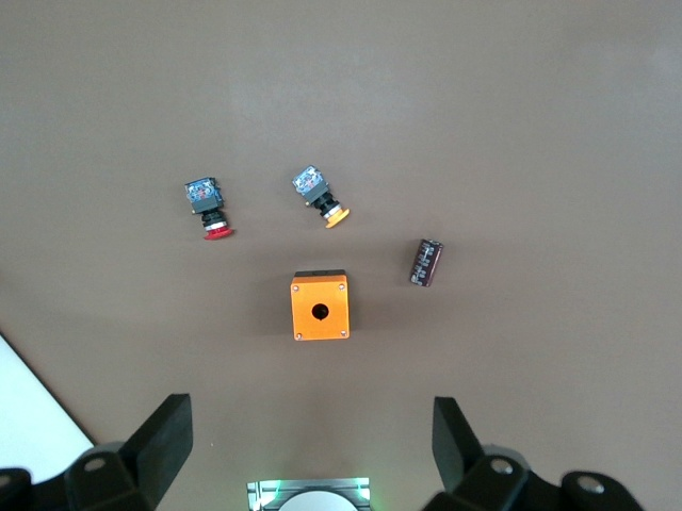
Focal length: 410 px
In gripper-forward terms, how far away is the orange box at [320, 306] from the tips? (in metres) Just the number.

0.372

